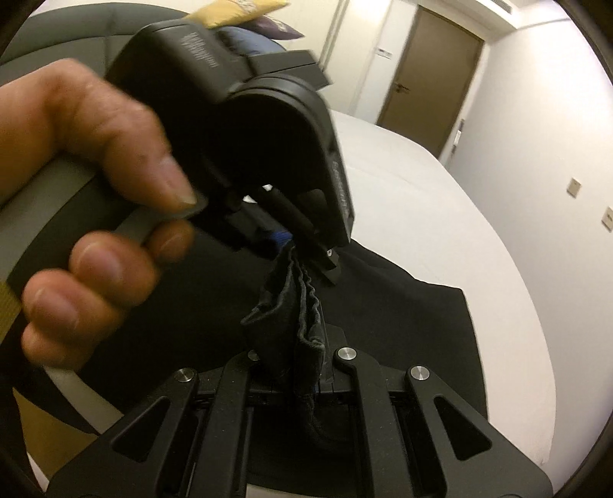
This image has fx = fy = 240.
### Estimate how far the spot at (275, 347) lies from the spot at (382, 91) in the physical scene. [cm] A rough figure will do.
I get 298 cm.

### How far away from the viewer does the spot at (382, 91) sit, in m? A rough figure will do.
Estimated at 2.18 m.

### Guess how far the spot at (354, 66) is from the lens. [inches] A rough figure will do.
78 in or so.

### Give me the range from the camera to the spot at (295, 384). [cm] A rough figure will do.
That's 7 cm.

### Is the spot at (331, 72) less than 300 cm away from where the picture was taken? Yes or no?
Yes

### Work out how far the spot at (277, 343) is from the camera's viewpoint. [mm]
The camera is 68 mm from the spot at (277, 343).

